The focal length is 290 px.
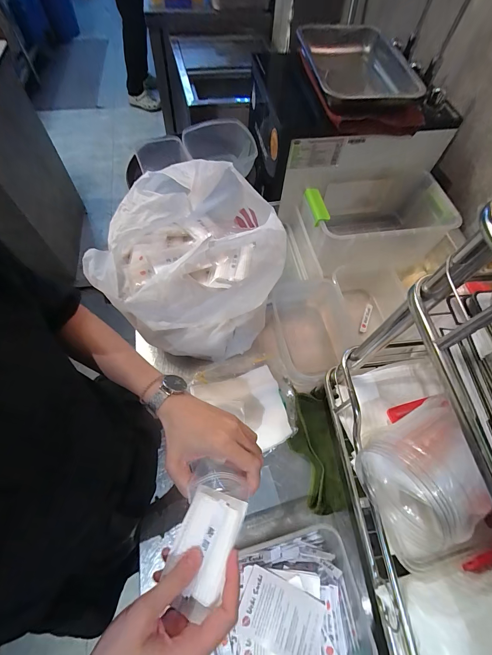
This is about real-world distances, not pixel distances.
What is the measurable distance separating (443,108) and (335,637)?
39.71 inches

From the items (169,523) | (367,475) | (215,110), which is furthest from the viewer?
(215,110)

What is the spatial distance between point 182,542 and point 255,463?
102 millimetres

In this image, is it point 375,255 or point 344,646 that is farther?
point 375,255

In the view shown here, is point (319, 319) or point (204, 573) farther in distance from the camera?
point (319, 319)

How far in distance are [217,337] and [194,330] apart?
1.82 inches

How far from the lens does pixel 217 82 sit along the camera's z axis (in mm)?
1298

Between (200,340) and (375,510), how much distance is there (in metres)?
0.355

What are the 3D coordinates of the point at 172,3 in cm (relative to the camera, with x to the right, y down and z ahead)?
(-29.0, -127.9, 115.0)

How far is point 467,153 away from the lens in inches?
30.11

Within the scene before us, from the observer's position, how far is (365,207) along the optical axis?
0.782m

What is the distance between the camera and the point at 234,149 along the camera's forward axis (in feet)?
2.885

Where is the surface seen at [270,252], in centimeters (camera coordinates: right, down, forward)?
(3.3, -10.3, 39.7)

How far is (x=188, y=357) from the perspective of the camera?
59.0 centimetres

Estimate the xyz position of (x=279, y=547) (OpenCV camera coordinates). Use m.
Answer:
(0.050, 0.330, 0.437)

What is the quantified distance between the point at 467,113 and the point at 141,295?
86.2cm

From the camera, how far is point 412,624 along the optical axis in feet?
1.008

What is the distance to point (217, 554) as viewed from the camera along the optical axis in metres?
0.278

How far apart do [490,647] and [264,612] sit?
250 mm

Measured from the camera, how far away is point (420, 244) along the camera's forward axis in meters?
0.645

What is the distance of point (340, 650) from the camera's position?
37.9 centimetres

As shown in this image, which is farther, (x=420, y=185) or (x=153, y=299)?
(x=420, y=185)

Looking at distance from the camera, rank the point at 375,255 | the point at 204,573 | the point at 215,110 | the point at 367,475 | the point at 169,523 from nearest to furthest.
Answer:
the point at 204,573 → the point at 367,475 → the point at 169,523 → the point at 375,255 → the point at 215,110
